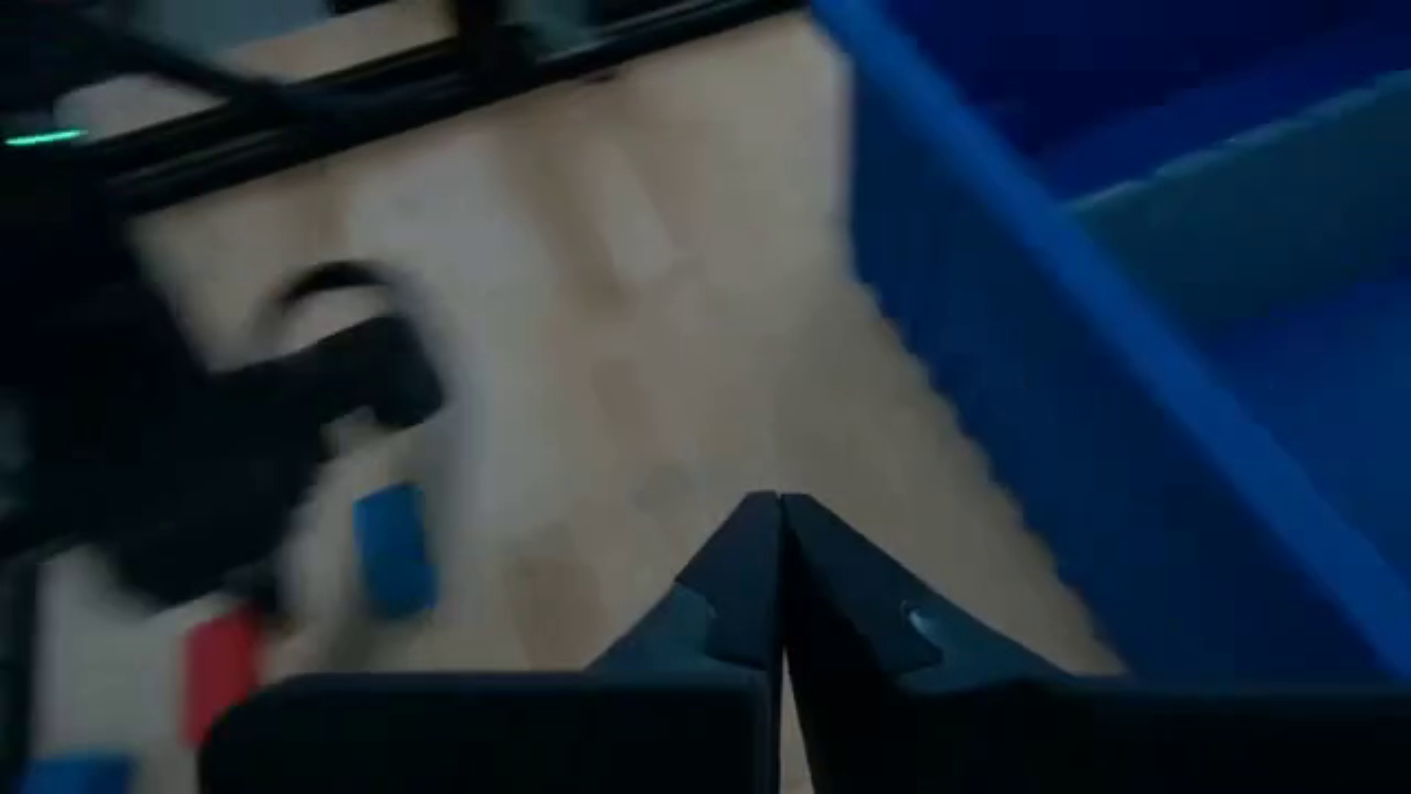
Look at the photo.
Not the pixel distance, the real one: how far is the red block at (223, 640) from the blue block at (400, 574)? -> 97 mm.
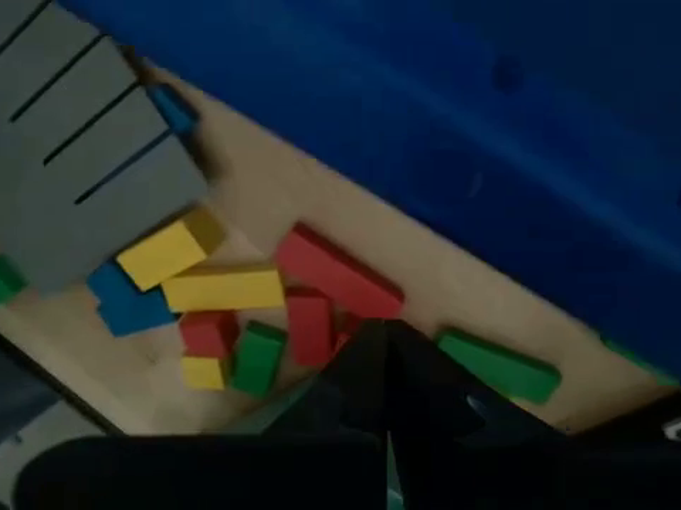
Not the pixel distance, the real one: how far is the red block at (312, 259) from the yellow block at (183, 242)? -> 87 mm.
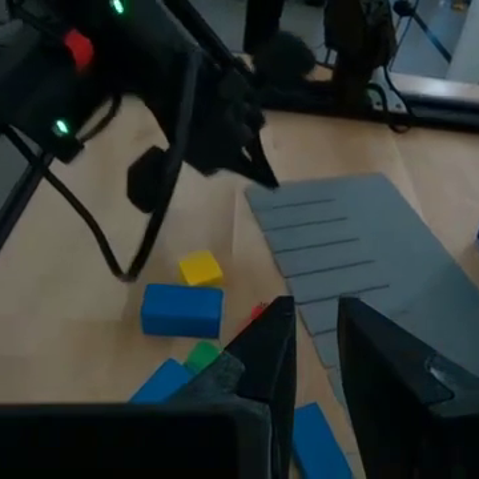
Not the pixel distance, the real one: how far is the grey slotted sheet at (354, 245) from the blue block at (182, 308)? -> 197 mm.
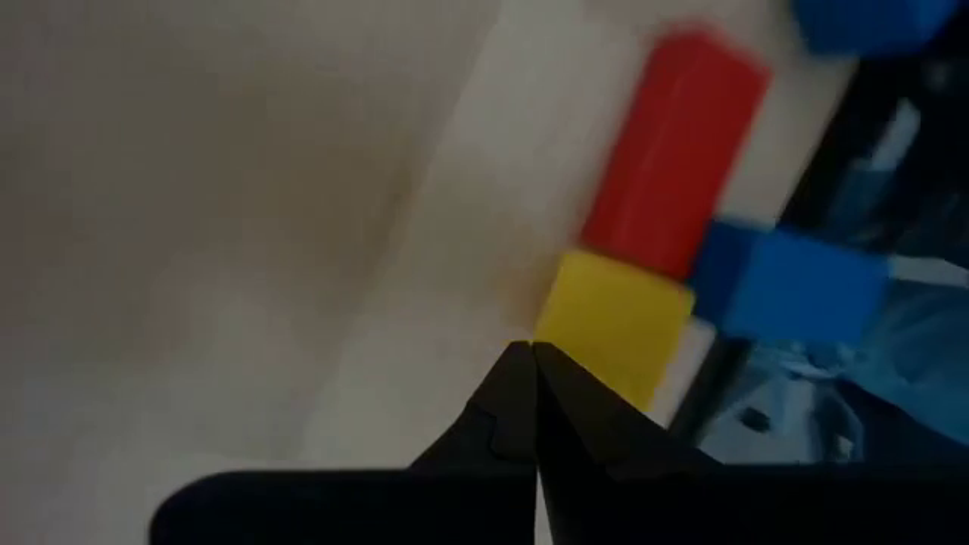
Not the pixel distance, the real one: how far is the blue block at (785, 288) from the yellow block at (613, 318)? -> 53 mm.
